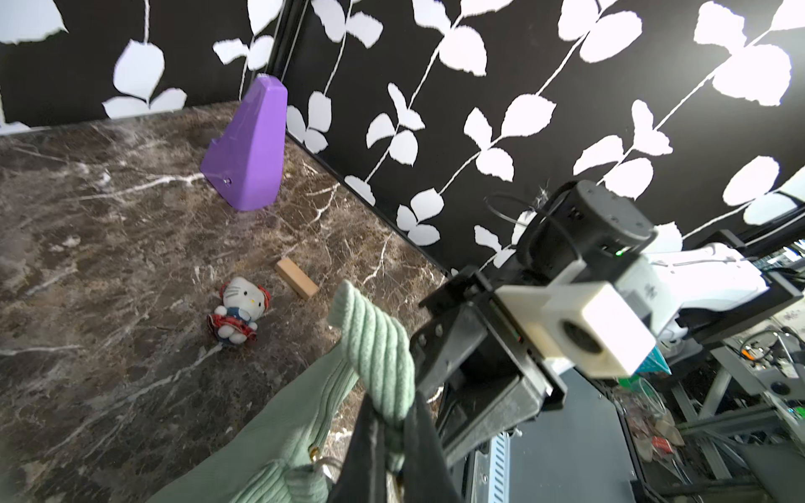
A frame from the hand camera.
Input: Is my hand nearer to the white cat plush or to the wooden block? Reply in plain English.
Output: The nearer one: the white cat plush.
